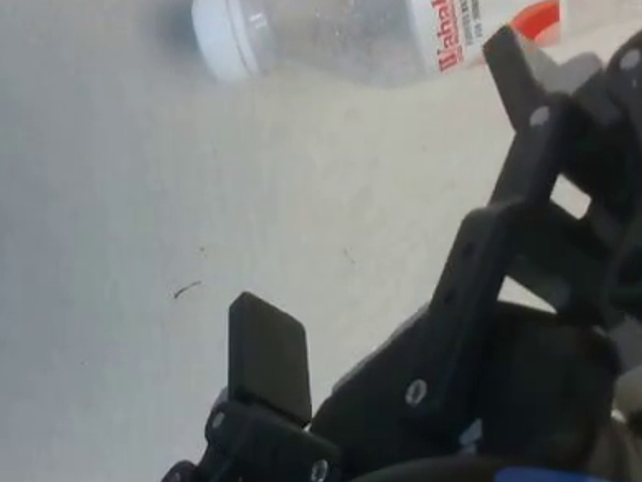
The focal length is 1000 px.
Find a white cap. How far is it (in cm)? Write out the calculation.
Position in the image: (220, 23)
Opposite edges: (199, 41), (247, 29)
Size in pixels = √((247 − 199)² + (41 − 29)²) = 49 px
Actual size ≈ 1.7 cm
Distance = focal length × actual size ÷ size in pixels = 1000 × 1.7 ÷ 49 = 34.7 cm
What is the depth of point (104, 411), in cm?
53.2
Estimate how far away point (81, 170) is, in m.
0.433
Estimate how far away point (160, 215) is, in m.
0.449
